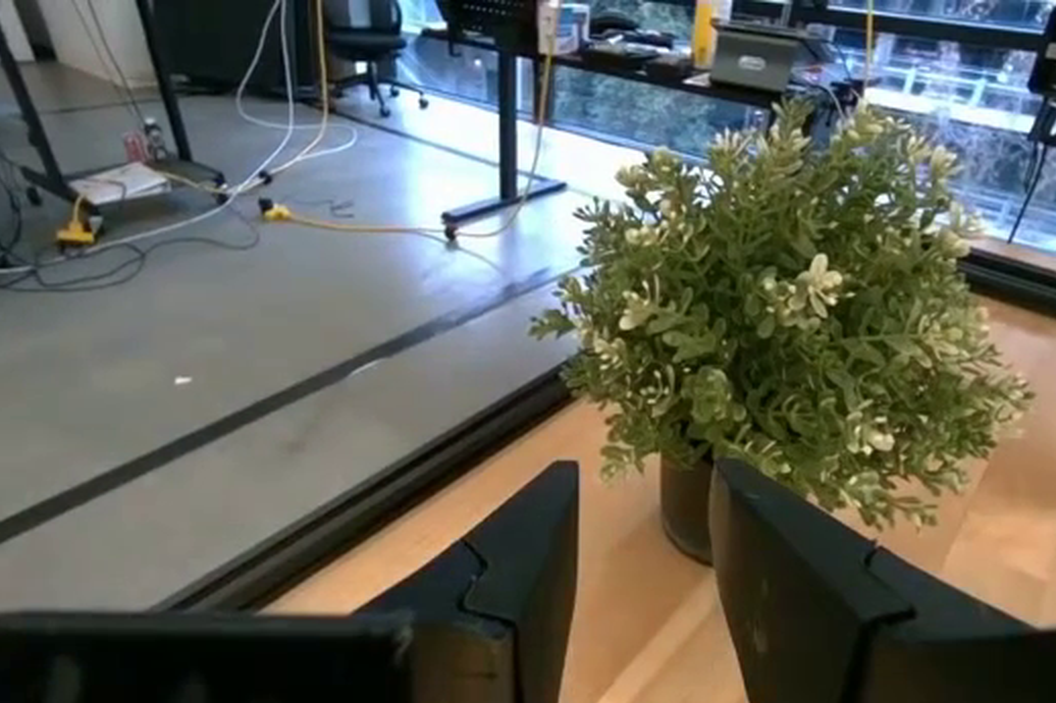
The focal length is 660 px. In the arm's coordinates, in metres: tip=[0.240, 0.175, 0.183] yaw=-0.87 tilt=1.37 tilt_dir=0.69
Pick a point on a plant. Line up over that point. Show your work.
Plant: pixel (773, 316)
Going straight down, the gripper lands: below the picture
Offset right in the picture: about 0.056 m
Offset up in the picture: about 0.123 m
Picture right, in the arm's axes = (cos(yaw), sin(yaw)) = (cos(-0.87), sin(-0.87)) = (0.645, -0.764)
Picture up, in the arm's axes = (-sin(yaw), cos(yaw)) = (0.764, 0.645)
Move = offset right * picture right + offset up * picture up = 0.056 * (0.645, -0.764) + 0.123 * (0.764, 0.645) = (0.130, 0.037) m
New position = tip + move = (0.240, 0.175) + (0.130, 0.037) = (0.370, 0.212) m
Length of the move = sqrt(0.130^2 + 0.037^2) = 0.135 m
Lined up before moving (within 0.02 m)? 0.135 >= 0.02, so no
